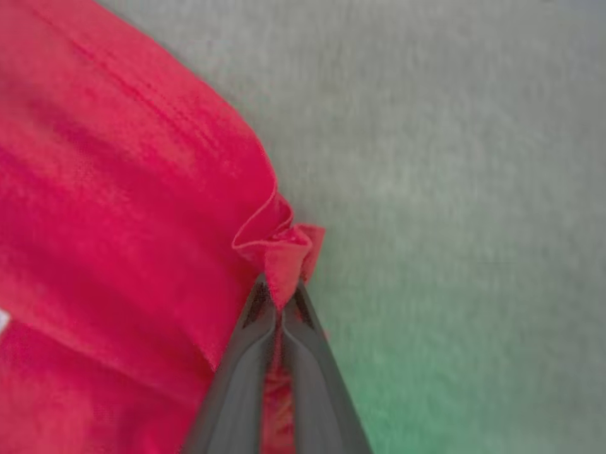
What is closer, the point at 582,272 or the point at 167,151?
the point at 167,151

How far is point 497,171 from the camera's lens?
138mm

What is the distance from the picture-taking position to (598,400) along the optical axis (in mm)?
140

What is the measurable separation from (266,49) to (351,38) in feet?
0.121

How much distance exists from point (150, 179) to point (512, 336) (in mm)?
154

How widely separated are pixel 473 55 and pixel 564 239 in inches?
3.54

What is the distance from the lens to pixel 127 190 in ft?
0.348

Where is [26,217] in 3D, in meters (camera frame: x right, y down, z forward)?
(-0.095, -0.003, 0.098)

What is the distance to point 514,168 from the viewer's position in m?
0.140

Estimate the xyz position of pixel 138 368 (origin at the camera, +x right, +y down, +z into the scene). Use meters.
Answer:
(-0.056, 0.048, 0.101)

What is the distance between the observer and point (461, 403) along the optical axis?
12.6 cm

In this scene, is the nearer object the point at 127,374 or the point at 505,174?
the point at 127,374

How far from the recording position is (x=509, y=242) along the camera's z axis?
0.135 m

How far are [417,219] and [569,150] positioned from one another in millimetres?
83

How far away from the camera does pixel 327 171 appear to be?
12.3cm

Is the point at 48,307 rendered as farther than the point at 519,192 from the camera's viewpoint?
No

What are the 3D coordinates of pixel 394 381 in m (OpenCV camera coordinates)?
(0.034, 0.058, 0.121)

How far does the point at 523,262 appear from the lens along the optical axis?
13.6 centimetres

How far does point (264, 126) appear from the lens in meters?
0.120

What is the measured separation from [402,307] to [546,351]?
0.221 ft
